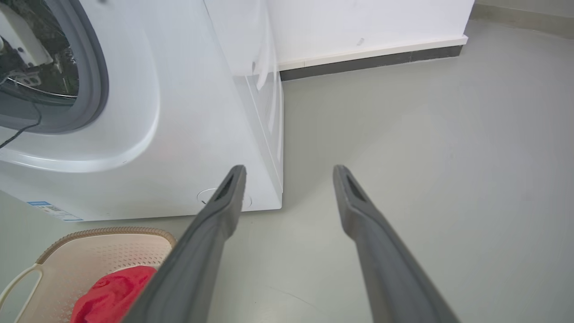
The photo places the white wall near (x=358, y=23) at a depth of 29 in.
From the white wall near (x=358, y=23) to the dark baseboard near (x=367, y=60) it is 6 in.
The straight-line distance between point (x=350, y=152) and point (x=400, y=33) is 20 in.
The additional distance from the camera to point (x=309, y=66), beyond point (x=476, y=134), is 11 in.
